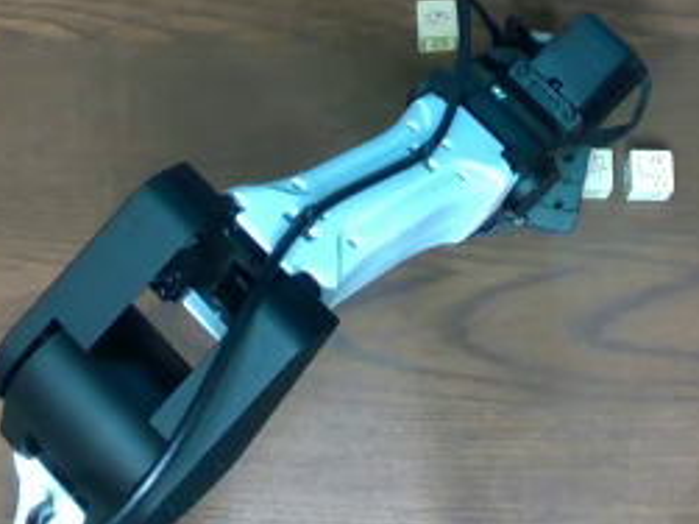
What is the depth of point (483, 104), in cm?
64.9
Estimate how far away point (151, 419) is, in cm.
47.4
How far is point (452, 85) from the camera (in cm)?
64.8
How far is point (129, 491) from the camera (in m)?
0.474
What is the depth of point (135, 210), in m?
0.482
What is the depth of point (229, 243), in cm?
49.8
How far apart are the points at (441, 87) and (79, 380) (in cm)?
24.1
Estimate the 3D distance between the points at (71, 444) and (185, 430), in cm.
4.9
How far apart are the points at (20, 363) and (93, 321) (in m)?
0.038
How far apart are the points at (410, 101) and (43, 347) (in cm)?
25.4
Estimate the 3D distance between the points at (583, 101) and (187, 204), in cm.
29.4
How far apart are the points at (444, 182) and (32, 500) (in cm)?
22.8
